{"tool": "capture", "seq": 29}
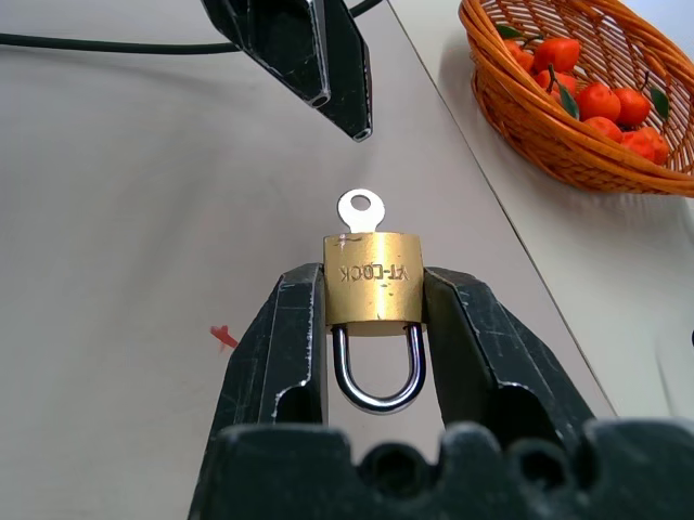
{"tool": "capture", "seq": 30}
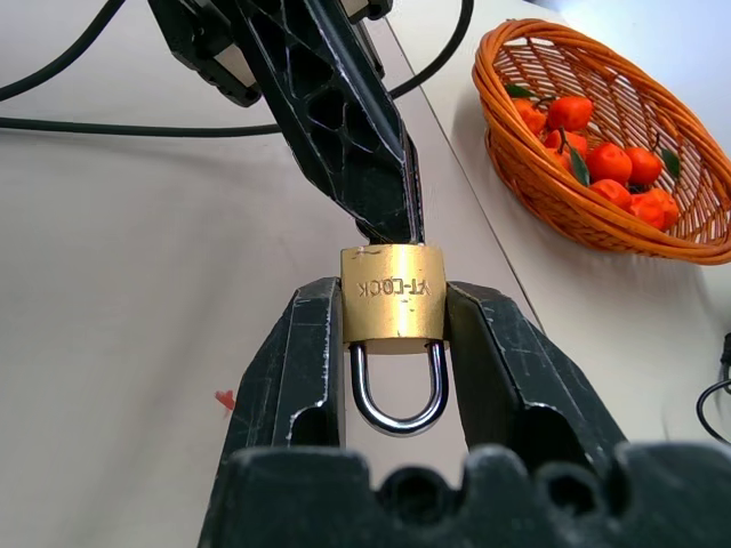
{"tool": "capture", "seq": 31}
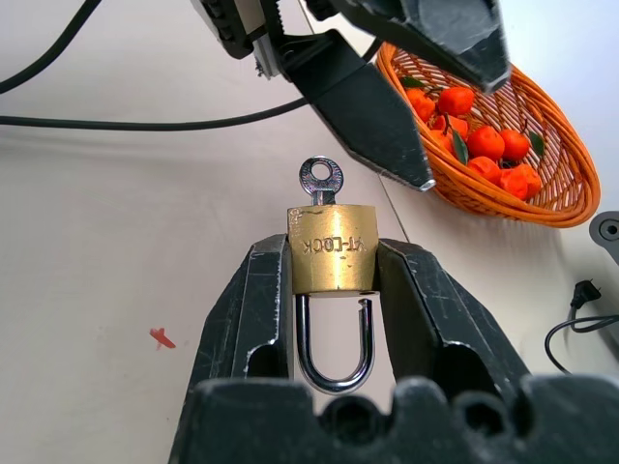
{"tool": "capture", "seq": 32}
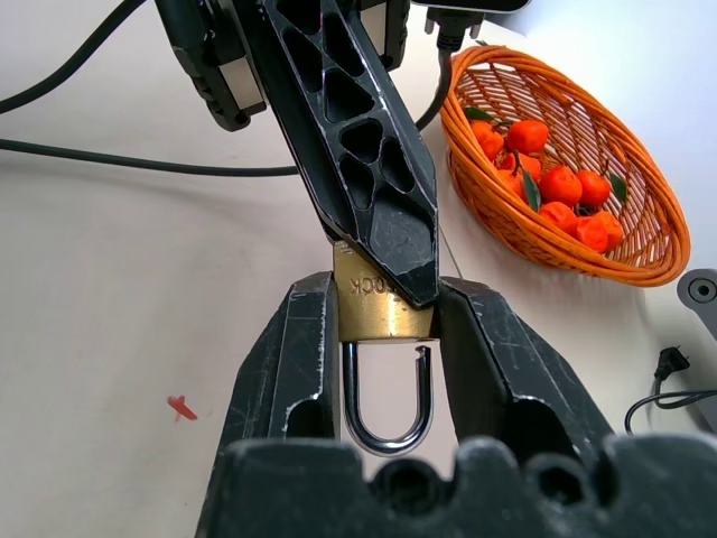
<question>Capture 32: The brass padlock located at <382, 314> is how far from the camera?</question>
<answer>9.7 centimeters.</answer>
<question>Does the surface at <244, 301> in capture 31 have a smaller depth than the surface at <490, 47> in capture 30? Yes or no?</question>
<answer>Yes.</answer>
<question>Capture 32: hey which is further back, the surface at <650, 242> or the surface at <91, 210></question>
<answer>The surface at <650, 242>.</answer>
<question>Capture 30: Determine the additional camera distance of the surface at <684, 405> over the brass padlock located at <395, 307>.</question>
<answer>23.2 centimeters.</answer>
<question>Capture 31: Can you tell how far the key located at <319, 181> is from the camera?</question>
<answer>10.9 centimeters.</answer>
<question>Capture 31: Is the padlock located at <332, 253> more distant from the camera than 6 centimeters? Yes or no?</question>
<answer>Yes.</answer>
